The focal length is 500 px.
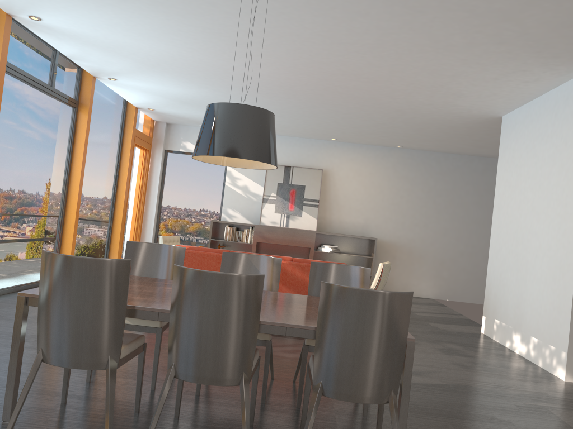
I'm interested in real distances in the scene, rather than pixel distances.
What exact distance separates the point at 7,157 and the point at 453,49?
5.16 metres

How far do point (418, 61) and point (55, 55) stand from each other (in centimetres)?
476

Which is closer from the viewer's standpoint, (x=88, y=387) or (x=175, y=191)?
(x=88, y=387)

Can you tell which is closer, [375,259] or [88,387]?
[88,387]

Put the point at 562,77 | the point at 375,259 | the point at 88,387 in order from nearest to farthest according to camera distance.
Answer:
the point at 88,387
the point at 562,77
the point at 375,259

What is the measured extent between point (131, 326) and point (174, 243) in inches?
200

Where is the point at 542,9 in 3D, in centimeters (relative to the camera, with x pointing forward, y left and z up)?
(392, -202, 159)

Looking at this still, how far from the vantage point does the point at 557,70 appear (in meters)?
5.17

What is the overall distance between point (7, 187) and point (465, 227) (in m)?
8.61

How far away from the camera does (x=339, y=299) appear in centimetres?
246

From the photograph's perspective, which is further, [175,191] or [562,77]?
[175,191]

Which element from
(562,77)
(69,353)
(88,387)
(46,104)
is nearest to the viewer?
(69,353)

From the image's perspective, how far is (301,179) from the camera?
34.7ft

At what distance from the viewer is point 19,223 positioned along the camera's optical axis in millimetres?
6299

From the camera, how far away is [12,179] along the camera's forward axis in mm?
6038

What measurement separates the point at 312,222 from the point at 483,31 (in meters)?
6.34

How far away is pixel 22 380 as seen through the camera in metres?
3.32

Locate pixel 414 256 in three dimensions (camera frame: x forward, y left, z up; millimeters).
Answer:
(10643, -2754, -999)

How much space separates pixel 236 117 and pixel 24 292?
1552mm

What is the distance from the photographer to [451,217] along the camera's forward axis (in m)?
10.7

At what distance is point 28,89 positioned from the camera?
6.18 m

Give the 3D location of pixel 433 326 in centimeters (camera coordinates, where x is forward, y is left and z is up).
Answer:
(719, -214, -169)

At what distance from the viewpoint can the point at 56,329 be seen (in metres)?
2.51
